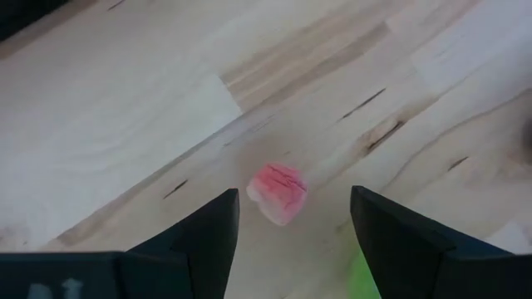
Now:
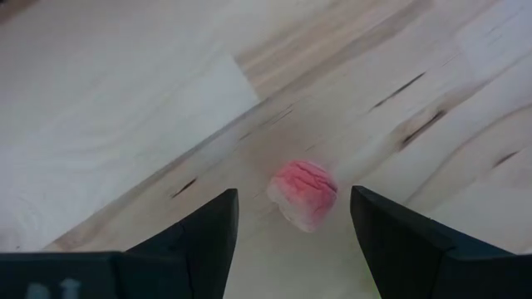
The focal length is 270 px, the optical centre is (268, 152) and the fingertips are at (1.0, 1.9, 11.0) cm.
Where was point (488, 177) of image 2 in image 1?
[443, 179]
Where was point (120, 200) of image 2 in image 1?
[118, 200]
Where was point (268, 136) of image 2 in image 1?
[250, 143]
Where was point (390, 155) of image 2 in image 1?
[357, 159]
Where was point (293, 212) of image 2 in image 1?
[267, 207]
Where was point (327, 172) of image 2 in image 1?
[298, 173]
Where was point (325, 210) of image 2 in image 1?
[294, 206]
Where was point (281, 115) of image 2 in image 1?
[261, 124]
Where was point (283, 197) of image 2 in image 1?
[258, 194]
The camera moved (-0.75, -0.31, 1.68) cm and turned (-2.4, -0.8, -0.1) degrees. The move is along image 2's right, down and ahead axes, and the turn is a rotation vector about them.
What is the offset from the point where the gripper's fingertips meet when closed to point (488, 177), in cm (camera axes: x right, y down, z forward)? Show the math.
Same point in image 1: (443, 179)
Lens distortion: small
Corrected for the turn = (443, 179) rotated by (2.4, 0.8, 0.1) degrees = (448, 168)
Disparity in x = 448 - 488 = -40 px
Pixels from centre = 448 - 268 = 180 px
Depth = (focal length * move right - pixels from centre * move ahead) / disparity = (270 * (-0.75) - 180 * 1.68) / (-40) = (-202.5 - 302.4) / (-40) = -504.9 / (-40) = 12.6 cm
Right of the camera = (x - centre x) * depth / focal length = (488 - 268) * 12.6 / 270 = 10.3 cm
Down from the camera = (y - centre y) * depth / focal length = (177 - 152) * 12.6 / 270 = 1.2 cm
From the fingertips = (right, down, depth) - fingertips = (10.3, 1.2, 12.6) - (1.0, 1.9, 11.0) = (9.3, -0.7, 1.6) cm
Between the fingers? no
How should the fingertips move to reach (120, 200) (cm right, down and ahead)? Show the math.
Same point in image 1: (118, 200)
Lens distortion: small
Corrected for the turn = (118, 200) rotated by (2.4, 0.8, 0.1) degrees = (124, 188)
Disparity in y = 188 - 200 = -12 px
Pixels from centre = 188 - 152 = 36 px
Depth = (focal length * move down - pixels from centre * move ahead) / disparity = (270 * (-0.31) - 36 * 1.68) / (-12) = (-83.7 - 60.48) / (-12) = -144.18 / (-12) = 12.0 cm
Right of the camera = (x - centre x) * depth / focal length = (120 - 268) * 12.0 / 270 = -6.6 cm
Down from the camera = (y - centre y) * depth / focal length = (200 - 152) * 12.0 / 270 = 2.1 cm
From the fingertips = (right, down, depth) - fingertips = (-6.6, 2.1, 12.0) - (1.0, 1.9, 11.0) = (-7.6, 0.2, 1.0) cm
Between the fingers? no
